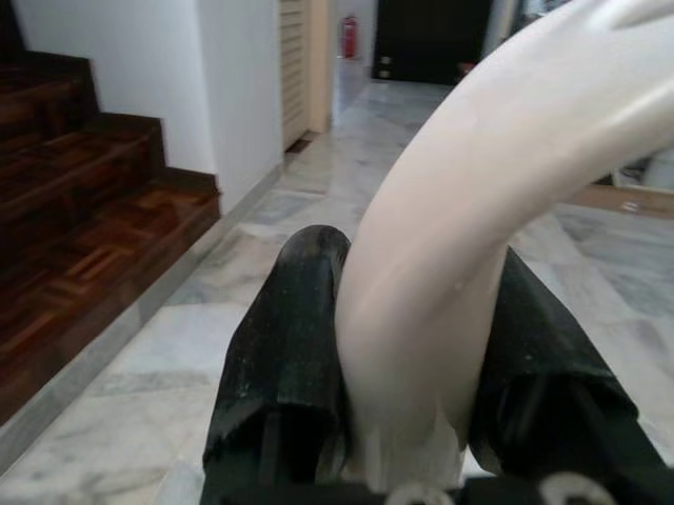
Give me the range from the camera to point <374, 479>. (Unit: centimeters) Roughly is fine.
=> Point <374, 479> sits about 6 centimeters away.
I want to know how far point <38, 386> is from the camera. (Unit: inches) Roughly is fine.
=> It's 33 inches away.
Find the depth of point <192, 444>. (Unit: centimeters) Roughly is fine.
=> 85 centimeters or so.
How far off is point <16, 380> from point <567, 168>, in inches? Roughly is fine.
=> About 40 inches.
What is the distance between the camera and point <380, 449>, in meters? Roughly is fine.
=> It's about 0.06 meters away.
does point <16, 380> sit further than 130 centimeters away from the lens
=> No.
